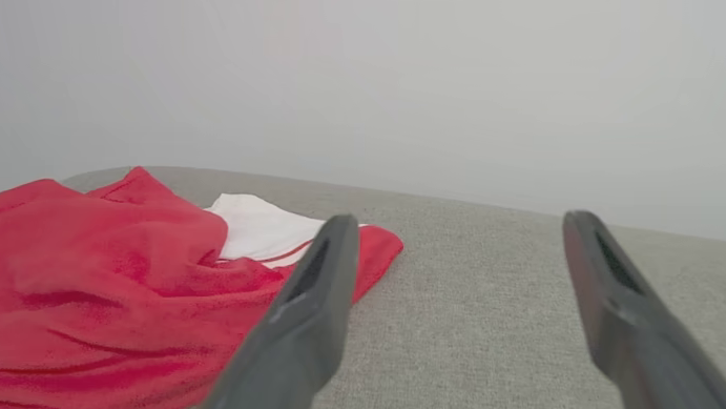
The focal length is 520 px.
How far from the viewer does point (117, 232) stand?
30.3cm

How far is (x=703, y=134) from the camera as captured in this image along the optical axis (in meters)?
0.549

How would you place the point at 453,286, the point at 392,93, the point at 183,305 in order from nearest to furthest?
the point at 183,305
the point at 453,286
the point at 392,93

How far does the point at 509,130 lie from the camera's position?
0.580 meters

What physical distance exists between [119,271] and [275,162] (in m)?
0.381

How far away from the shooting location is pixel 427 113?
58.3 centimetres

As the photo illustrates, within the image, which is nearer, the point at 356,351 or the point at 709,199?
the point at 356,351

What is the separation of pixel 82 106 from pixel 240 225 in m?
0.369

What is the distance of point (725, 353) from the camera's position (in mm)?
288

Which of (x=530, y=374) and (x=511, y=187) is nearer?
(x=530, y=374)

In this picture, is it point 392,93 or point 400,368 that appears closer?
point 400,368

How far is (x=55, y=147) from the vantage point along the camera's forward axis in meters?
0.695

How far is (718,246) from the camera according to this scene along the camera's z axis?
1.244 ft

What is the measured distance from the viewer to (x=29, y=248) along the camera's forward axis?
339mm

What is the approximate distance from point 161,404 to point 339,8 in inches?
16.00

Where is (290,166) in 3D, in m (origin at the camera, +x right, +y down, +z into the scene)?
(-0.086, -0.048, 0.647)

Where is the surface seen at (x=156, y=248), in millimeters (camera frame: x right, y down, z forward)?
(-101, 21, 281)

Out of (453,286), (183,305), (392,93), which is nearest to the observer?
(183,305)

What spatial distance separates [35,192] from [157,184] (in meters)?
0.081

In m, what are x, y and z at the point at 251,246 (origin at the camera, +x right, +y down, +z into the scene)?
(-0.073, 0.027, 0.371)

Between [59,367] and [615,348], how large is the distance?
26.1 cm

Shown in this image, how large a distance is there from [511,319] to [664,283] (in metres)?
0.123

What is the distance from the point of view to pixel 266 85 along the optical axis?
1.961ft
